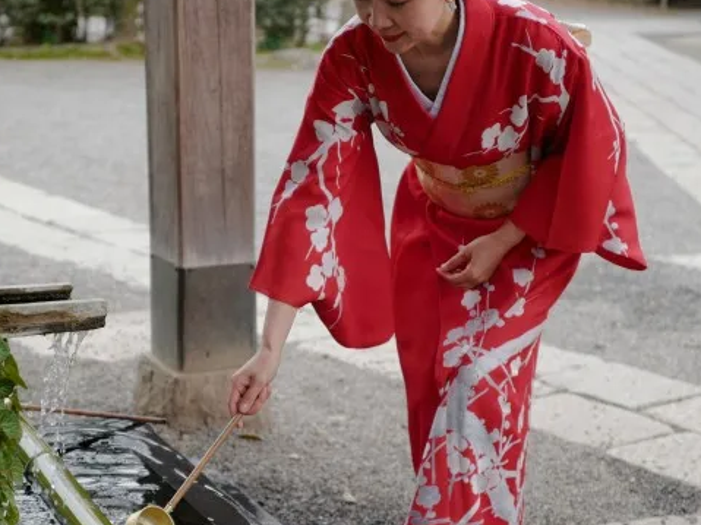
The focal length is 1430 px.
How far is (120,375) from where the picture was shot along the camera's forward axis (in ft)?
15.6

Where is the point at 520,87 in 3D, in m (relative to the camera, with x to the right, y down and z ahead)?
(0.33, -0.35, 2.87)

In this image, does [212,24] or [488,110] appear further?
[212,24]

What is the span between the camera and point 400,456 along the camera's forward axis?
4.18 meters

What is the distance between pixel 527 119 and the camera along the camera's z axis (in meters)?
2.92

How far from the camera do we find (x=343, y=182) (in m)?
3.04

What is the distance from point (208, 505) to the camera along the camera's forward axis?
10.9 ft

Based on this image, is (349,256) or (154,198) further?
(154,198)

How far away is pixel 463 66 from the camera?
2.84m

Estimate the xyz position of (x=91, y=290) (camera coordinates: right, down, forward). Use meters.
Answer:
(-1.08, 0.12, 5.90)

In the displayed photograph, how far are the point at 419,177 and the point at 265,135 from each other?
24.9 ft

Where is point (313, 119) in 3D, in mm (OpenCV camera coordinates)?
(-79, -305, 3033)

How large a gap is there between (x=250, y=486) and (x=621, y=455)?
1.12 metres

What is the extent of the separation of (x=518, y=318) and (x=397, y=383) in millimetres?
1985

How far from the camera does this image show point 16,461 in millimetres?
2512

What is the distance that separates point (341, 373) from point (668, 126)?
7.32 m

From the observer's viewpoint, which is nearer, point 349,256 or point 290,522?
point 349,256

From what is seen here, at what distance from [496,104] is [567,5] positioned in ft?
70.6

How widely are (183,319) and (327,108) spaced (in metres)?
1.29

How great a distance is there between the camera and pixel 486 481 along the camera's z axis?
118 inches

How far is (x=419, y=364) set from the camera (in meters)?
3.13
